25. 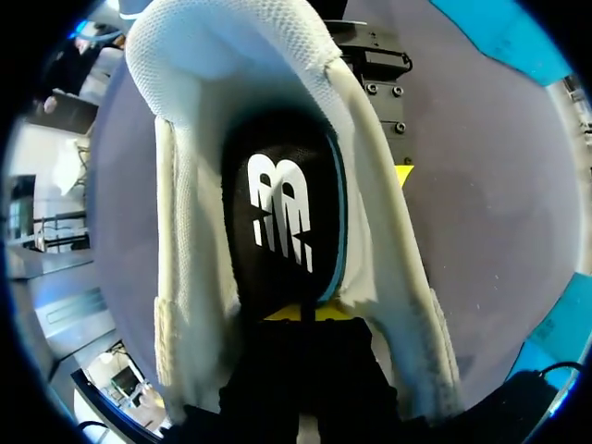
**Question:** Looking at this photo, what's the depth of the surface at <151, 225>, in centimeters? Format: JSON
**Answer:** {"answer_cm": 14.1}

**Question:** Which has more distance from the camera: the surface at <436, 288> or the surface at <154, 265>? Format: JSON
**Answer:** {"answer": "surface at <154, 265>"}

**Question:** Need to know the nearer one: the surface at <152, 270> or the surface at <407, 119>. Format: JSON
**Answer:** {"answer": "surface at <407, 119>"}

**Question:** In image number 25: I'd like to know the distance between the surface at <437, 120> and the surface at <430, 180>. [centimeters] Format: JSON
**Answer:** {"answer_cm": 5.3}

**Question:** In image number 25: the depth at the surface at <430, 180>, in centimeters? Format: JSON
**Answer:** {"answer_cm": 11.6}

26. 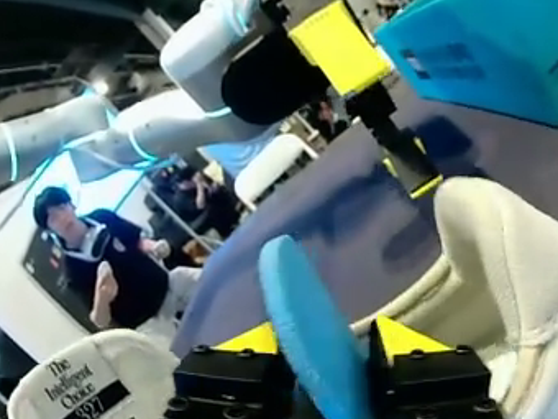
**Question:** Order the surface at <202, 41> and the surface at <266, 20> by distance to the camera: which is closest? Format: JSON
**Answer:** {"answer": "surface at <266, 20>"}

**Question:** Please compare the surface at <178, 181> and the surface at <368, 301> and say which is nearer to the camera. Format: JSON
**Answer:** {"answer": "surface at <368, 301>"}

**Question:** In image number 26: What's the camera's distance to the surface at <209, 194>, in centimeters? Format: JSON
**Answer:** {"answer_cm": 386.5}

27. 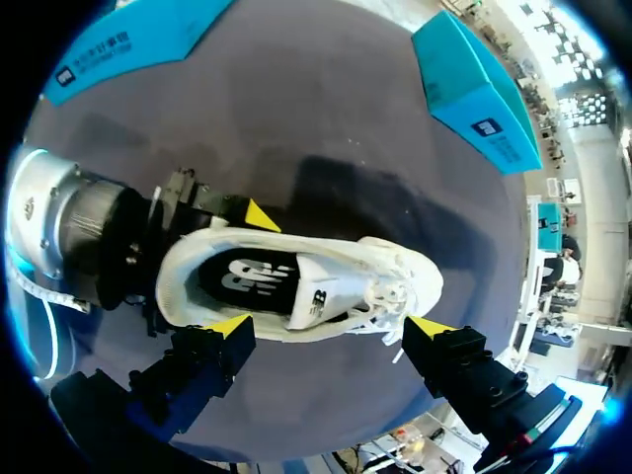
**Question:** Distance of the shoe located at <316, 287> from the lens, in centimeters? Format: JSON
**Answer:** {"answer_cm": 12.6}

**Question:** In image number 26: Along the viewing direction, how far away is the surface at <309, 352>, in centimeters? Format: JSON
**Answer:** {"answer_cm": 8.5}

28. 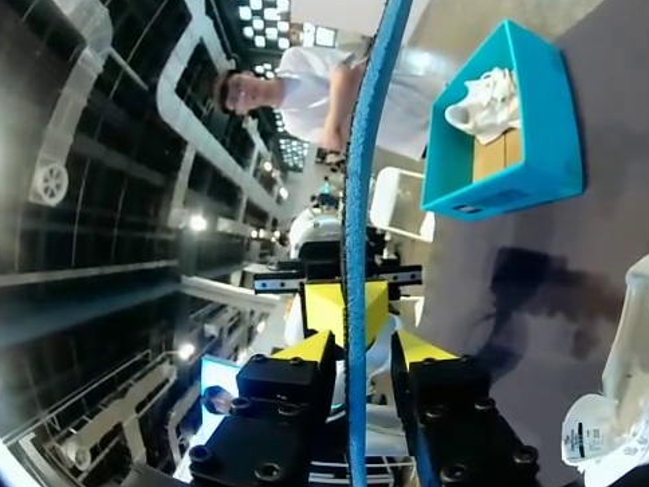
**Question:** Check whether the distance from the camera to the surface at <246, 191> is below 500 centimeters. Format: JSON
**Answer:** {"answer": false}

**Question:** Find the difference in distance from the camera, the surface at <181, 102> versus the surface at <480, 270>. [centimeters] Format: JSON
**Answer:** {"answer_cm": 401.0}

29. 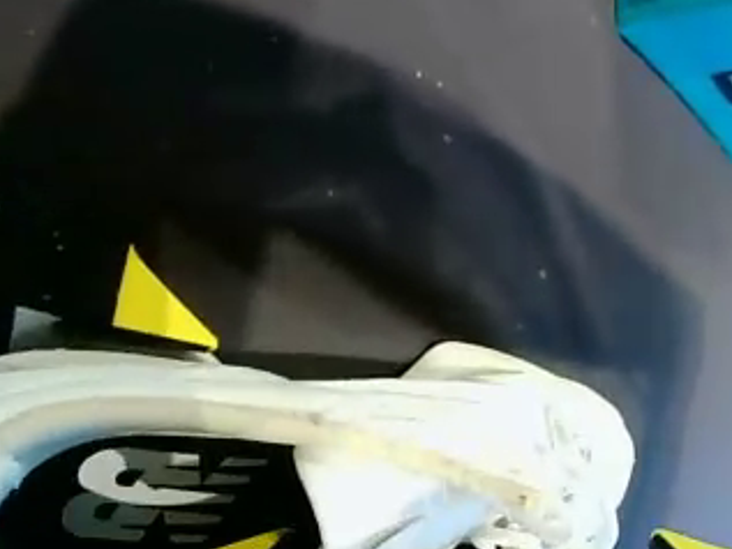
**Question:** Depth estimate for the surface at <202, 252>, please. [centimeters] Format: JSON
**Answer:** {"answer_cm": 16.2}

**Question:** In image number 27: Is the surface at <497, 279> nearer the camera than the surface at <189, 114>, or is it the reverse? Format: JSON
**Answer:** {"answer": "surface at <189, 114>"}

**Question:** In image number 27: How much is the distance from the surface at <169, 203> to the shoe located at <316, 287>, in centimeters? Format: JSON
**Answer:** {"answer_cm": 12.1}

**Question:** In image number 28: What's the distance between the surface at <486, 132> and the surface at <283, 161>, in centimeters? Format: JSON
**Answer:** {"answer_cm": 687.3}

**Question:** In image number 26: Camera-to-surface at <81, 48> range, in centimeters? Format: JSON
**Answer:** {"answer_cm": 494.0}

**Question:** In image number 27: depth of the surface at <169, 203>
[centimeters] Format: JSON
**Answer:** {"answer_cm": 11.5}

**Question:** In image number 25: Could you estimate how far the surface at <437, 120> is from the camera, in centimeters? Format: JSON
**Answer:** {"answer_cm": 11.1}

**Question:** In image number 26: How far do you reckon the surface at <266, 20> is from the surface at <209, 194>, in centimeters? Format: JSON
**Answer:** {"answer_cm": 373.1}

